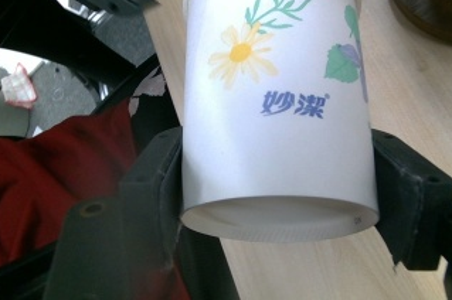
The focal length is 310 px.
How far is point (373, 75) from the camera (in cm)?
16.9
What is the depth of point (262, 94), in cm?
6.4
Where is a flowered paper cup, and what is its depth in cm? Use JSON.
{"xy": [279, 162], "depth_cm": 6.1}
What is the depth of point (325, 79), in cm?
6.7
